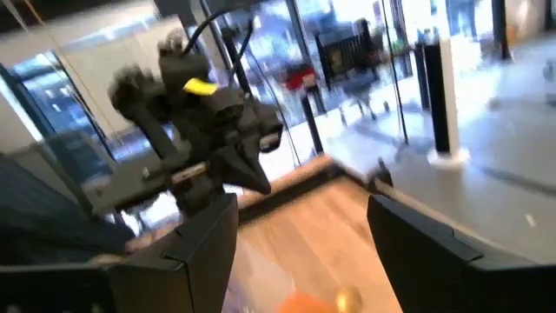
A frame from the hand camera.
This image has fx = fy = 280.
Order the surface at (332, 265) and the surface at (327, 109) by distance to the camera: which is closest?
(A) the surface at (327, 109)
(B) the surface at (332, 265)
B
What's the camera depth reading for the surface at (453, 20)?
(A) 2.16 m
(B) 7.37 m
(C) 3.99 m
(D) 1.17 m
C
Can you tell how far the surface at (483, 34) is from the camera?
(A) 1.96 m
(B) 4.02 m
B
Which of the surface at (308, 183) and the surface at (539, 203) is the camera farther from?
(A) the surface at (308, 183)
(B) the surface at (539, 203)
B
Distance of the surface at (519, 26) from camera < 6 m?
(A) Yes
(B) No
A
